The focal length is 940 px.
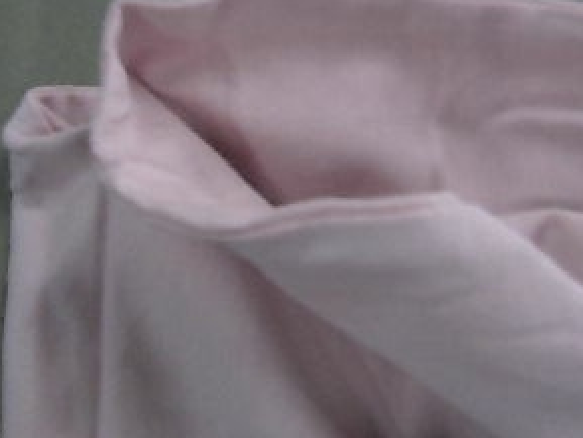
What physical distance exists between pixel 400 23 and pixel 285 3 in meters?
0.022

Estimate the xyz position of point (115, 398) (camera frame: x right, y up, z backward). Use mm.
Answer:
(-30, -30, -167)

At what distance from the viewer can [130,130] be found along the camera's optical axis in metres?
0.167

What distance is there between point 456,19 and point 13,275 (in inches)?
3.63

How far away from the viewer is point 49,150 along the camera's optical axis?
6.70 inches

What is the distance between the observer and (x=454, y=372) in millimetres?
154

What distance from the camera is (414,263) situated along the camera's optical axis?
14.6 cm

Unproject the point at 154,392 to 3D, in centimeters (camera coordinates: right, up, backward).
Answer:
(-2.3, -3.0, -16.7)

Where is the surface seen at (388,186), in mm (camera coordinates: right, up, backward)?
(17, 6, -169)

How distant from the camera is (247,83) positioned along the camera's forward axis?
6.74 inches

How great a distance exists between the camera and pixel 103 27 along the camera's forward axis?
0.176 m

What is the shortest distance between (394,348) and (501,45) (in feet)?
0.195

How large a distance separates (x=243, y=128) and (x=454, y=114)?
3.9cm

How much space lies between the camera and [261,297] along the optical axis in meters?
0.166

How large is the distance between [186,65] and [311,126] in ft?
0.084

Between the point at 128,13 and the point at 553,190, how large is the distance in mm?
85

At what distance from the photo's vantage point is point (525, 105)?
172 millimetres

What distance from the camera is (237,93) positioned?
0.561ft
